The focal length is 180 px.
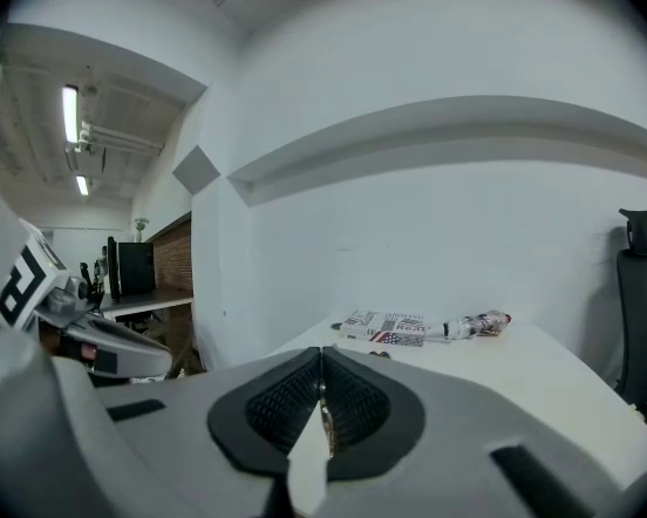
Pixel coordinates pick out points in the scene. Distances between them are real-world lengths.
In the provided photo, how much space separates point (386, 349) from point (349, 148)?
761 millimetres

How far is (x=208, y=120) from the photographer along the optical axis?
722mm

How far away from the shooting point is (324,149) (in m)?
0.702

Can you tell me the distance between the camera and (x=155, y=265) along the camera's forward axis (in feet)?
7.226

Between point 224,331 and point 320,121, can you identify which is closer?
point 320,121

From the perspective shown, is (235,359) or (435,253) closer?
(435,253)

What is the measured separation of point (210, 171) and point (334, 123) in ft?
2.377

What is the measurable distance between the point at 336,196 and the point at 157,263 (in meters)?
2.967

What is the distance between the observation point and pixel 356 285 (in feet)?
2.242

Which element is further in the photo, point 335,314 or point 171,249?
point 171,249

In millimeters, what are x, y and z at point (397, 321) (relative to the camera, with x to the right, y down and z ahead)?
(247, 207, 544)

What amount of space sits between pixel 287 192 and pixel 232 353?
89.9cm

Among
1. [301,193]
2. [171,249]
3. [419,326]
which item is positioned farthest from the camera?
[171,249]

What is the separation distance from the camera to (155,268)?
2.208m

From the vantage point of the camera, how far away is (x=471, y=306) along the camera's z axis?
0.487 metres

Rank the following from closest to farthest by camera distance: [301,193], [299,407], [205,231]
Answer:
[299,407], [301,193], [205,231]

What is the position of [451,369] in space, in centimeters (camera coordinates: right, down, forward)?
(28.8, 24.6, 30.7)

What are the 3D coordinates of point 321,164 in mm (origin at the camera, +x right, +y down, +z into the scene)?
(-7, -426, 746)

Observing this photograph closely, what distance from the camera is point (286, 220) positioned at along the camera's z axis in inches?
33.24

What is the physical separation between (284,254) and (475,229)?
31.17 inches

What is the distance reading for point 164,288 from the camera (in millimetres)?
1475

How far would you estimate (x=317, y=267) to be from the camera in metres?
0.767

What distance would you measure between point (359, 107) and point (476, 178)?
467 mm
